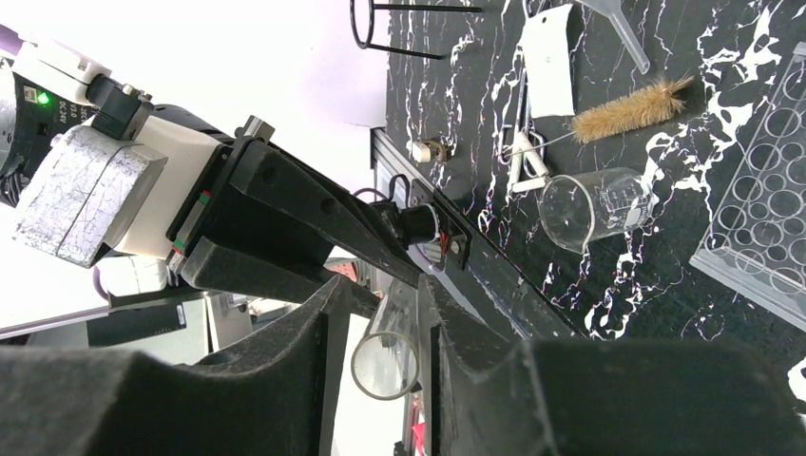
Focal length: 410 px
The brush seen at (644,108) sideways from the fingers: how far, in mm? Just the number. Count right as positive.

+182

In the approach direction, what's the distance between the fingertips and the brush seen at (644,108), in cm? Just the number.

17.0

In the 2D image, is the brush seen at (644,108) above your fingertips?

yes

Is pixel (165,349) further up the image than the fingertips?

no

